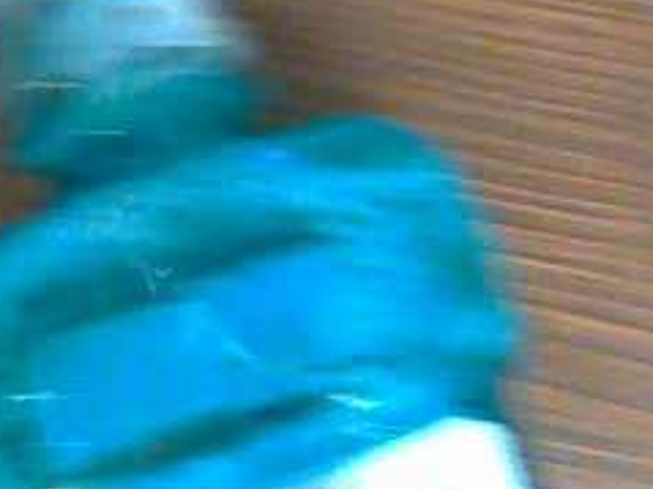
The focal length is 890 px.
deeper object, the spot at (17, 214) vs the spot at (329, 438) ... the spot at (17, 214)
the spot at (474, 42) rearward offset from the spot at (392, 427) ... 3.9 centimetres
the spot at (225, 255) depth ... 9.7 centimetres
